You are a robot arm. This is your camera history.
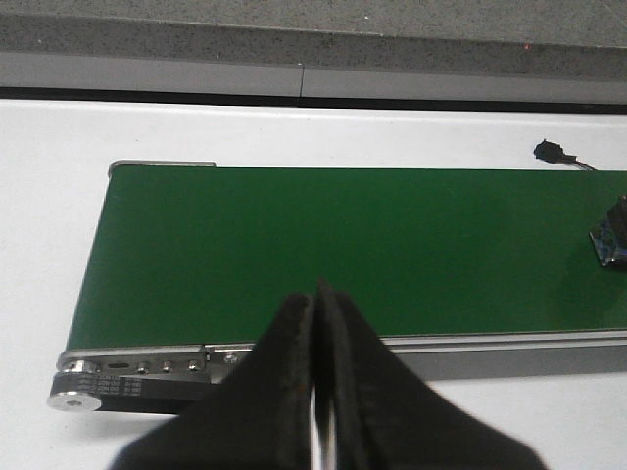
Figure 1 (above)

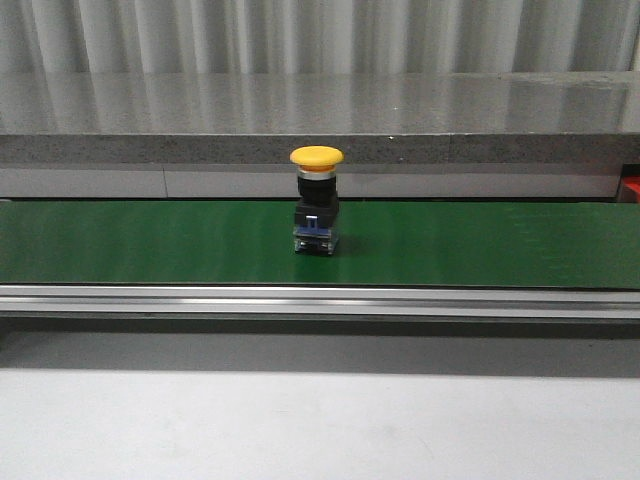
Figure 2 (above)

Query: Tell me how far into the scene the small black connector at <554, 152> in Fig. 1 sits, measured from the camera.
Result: 53.5 cm
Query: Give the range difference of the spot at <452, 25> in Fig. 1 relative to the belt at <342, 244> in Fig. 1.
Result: 17.0 cm
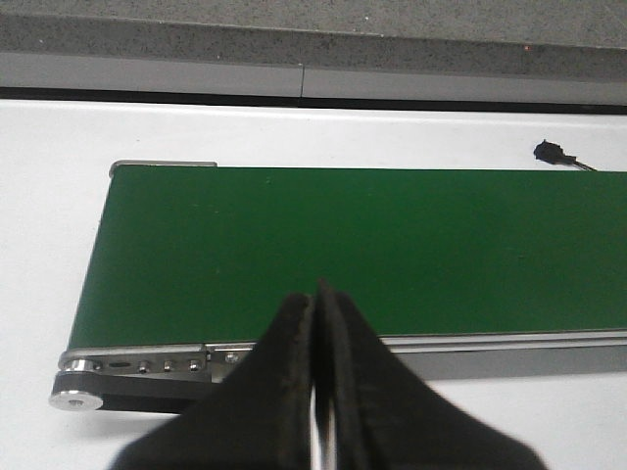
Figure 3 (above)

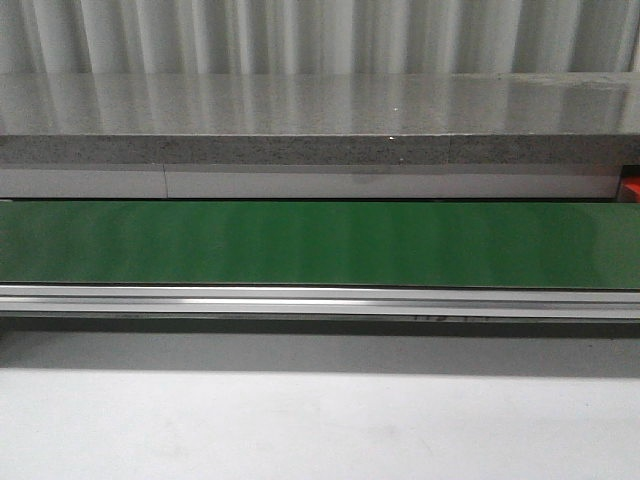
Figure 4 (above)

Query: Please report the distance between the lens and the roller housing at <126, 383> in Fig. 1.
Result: 27.4 cm
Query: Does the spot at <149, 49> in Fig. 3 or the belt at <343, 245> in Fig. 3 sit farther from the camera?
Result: The spot at <149, 49> in Fig. 3
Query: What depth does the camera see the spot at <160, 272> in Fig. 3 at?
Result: 31.6 cm
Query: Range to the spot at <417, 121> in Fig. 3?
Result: 56.2 cm
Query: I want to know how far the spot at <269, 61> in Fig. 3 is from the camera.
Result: 50.5 cm
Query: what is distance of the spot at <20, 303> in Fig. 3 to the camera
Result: 36.1 cm
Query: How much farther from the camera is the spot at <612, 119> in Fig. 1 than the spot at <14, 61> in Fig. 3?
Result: 11.6 cm
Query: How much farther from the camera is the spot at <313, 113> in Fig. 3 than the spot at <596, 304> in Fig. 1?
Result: 21.8 cm
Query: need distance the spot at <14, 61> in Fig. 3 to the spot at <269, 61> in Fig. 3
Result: 25.2 cm
